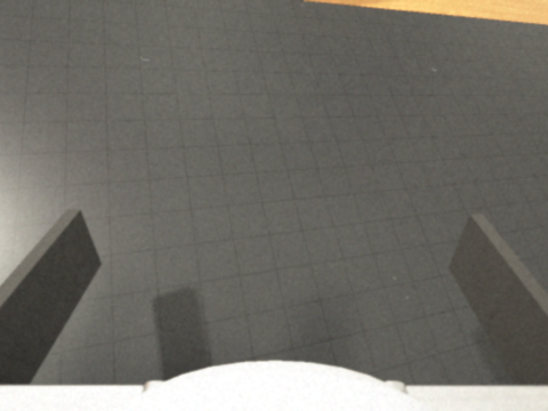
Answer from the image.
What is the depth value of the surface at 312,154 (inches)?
Looks like 6.8 in.
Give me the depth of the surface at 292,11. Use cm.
About 21.6 cm.
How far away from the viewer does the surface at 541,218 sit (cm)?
Estimated at 19.0 cm.
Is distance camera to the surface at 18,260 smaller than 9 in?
Yes
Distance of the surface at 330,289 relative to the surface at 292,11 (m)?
Around 0.172 m, point to point.
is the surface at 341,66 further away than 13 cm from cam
Yes
